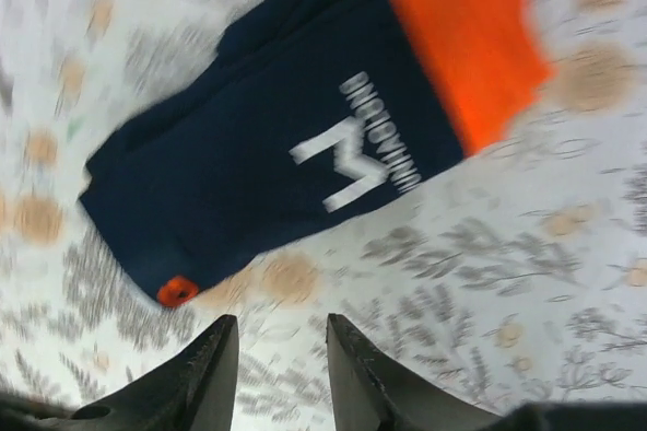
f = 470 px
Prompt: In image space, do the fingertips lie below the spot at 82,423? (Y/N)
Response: N

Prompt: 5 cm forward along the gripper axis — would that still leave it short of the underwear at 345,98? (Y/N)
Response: Y

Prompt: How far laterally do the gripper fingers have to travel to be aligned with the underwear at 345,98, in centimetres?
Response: right: 2.7 cm

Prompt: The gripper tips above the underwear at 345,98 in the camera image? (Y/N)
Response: N

